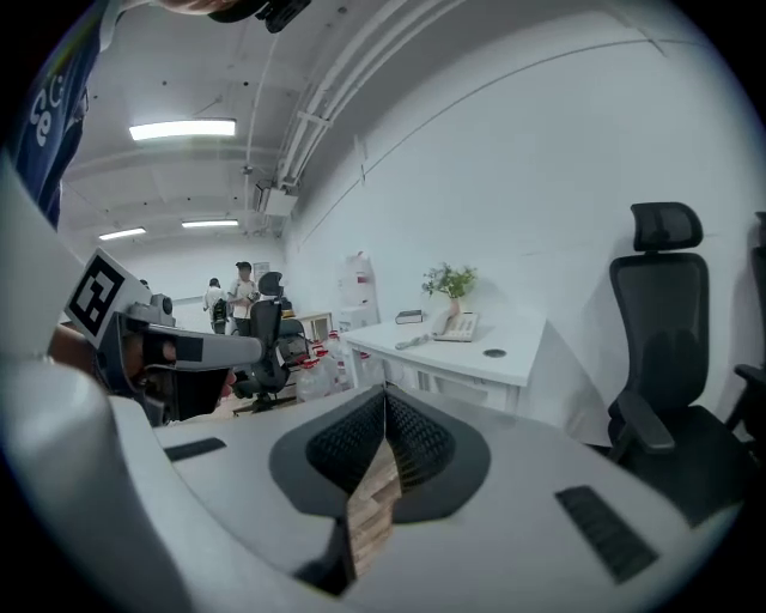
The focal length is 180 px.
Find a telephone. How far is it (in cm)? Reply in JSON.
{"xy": [459, 328], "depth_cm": 66.2}
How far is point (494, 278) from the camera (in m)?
0.873
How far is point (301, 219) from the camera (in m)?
3.418
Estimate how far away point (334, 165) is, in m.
2.124
